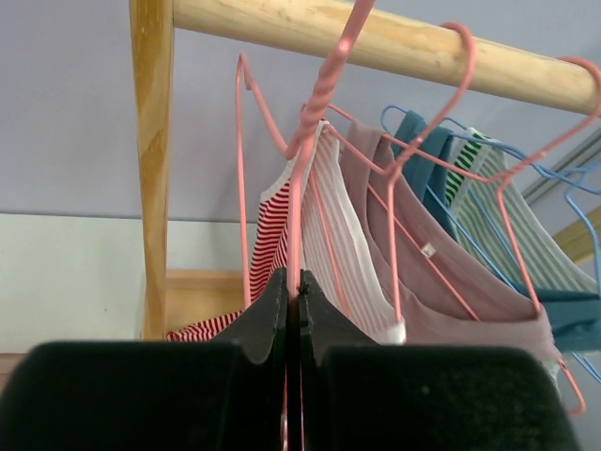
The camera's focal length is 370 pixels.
> how far is the wooden rod at (375, 37) from point (317, 25) in real life
In inches, please.
1.2 inches
> Does point (362, 297) appear deeper in the image than the wooden rod at (375, 37)? Answer yes or no.
yes
> What's the depth of point (317, 25) in this frame in inches?
6.9 inches
> Distance of point (517, 231) relative to point (90, 306) in inches?
25.3 inches
> Q: distance between point (362, 297) and point (29, 49) in inches?
18.5 inches
> how far apart point (536, 372) and point (537, 93)
In inches, please.
10.1 inches
> Work out how far point (537, 93) is from the camera's viewpoint. In inches, please.
9.1 inches
